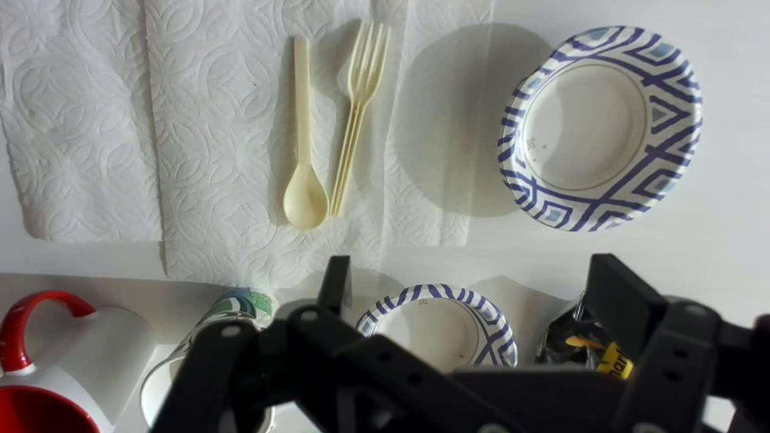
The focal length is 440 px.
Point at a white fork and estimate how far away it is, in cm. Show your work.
Pixel: (370, 49)
Edges: (336, 214), (374, 24)
Size in pixels = sqrt((374 - 336)**2 + (214 - 24)**2) = 194 px
Physical size ~ 14.7 cm
Distance from the camera = focal length * physical size / size in pixels = 440 * 14.7 / 194 = 33.3 cm
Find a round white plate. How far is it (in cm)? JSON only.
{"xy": [597, 143], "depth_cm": 35.7}
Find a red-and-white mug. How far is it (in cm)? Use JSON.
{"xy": [65, 391], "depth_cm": 29.3}
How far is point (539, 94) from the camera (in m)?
0.340
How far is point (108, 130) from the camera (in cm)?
33.3
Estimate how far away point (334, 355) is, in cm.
9.4
